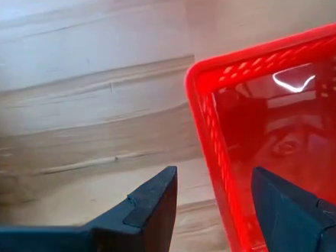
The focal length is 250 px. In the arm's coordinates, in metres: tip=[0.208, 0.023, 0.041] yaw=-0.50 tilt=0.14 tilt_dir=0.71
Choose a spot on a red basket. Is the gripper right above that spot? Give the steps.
Red basket: pixel (317, 149)
Going straight down, the gripper lands at: (206, 143)
Offset right in the picture ~ 0.076 m
Offset up in the picture ~ -0.004 m
Picture right, in the arm's axes = (cos(yaw), sin(yaw)) = (cos(-0.50), sin(-0.50)) = (0.878, -0.479)
Picture up, in the arm's axes = (-sin(yaw), cos(yaw)) = (0.479, 0.878)
Move = offset right * picture right + offset up * picture up = 0.076 * (0.878, -0.479) + (-0.004) * (0.479, 0.878) = (0.065, -0.040) m
New position = tip + move = (0.208, 0.023) + (0.065, -0.040) = (0.273, -0.017) m
Length of the move = sqrt(0.065**2 + (-0.040)**2) = 0.076 m
Lined up (within 0.02 m)? 0.076 >= 0.02, so no
